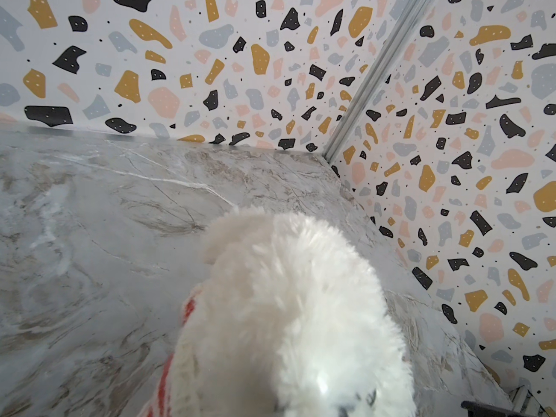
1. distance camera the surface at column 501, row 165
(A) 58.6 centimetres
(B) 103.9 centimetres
(A)
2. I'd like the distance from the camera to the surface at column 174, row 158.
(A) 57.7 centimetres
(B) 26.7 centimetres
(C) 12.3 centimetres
(A)
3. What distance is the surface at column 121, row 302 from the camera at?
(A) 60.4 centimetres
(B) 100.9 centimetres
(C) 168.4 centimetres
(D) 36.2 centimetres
(D)
